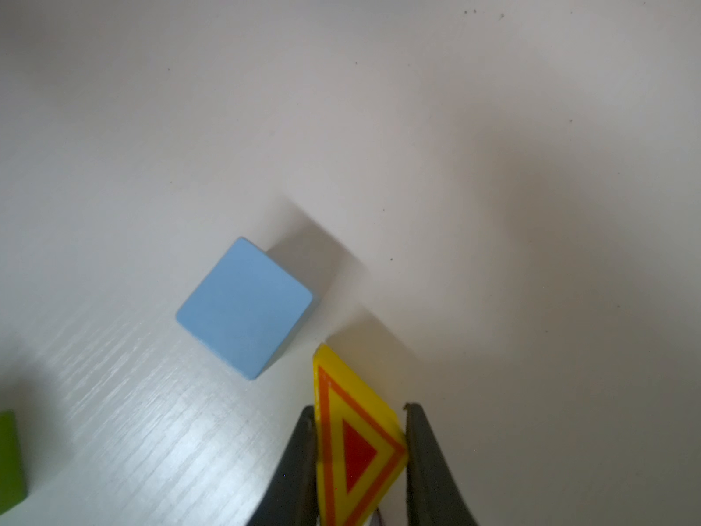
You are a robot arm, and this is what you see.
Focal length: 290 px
The red triangle at (354, 437) appears at a camera distance of 2.9 inches.
The point at (326, 471) appears at a camera distance of 2.7 inches.
The point at (44, 408) appears at a camera distance of 4.1 inches.
The point at (443, 368) appears at a camera distance of 4.7 inches.
